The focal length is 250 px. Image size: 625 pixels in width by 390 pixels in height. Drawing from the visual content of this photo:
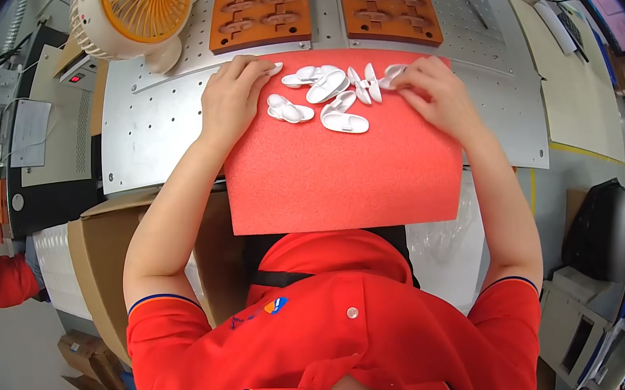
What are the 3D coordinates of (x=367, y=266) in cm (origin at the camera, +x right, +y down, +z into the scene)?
(8.7, 11.2, 36.9)

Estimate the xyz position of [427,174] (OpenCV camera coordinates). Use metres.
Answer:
(0.163, -0.032, 0.322)

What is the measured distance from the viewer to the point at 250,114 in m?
0.297

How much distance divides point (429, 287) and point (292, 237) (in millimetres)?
440

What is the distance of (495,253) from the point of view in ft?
0.878

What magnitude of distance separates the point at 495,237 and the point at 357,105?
0.261m

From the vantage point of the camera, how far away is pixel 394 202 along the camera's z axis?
333 millimetres

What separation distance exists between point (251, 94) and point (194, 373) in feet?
1.026

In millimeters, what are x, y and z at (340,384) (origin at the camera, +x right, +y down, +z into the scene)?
(24, 162, 164)

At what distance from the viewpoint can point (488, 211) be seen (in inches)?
10.60

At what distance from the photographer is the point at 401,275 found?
36.9 cm

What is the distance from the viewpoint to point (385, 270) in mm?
366

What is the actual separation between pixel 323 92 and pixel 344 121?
0.046 metres

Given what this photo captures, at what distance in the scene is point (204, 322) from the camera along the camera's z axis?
238 mm

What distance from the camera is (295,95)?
31.4 centimetres

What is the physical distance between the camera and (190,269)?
1.426 ft

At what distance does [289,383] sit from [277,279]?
0.746 feet
